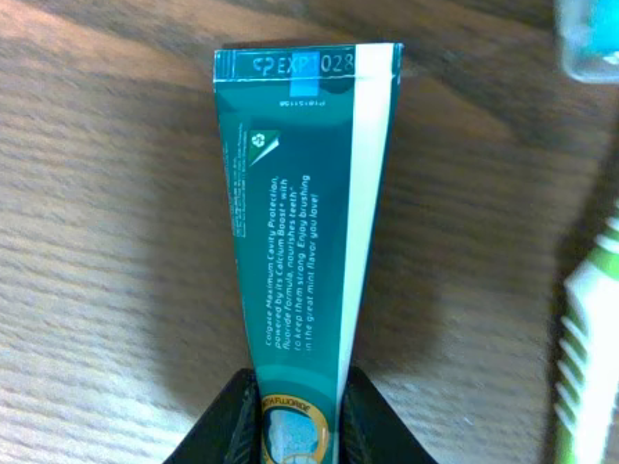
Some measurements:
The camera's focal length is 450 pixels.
does pixel (312, 399) sit further than 60mm away from the lens
Answer in JSON.
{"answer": true}
How far is pixel (99, 425) from where the picture was taken? Answer in mm. Answer in JSON.
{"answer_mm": 104}
I need to know which is nearer the camera, pixel (247, 241) or pixel (450, 322). Answer in JSON.
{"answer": "pixel (247, 241)"}
Camera distance of pixel (359, 38)? Answer in mm. Answer in JSON.
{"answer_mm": 86}
depth of pixel (483, 45)
Answer in mm. Answer in JSON.
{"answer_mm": 86}
What is the depth value of pixel (420, 410)? Answer in mm. Answer in JSON.
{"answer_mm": 100}
how far pixel (247, 241) from pixel (312, 399)
Answer in mm. Answer in JSON.
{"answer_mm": 30}
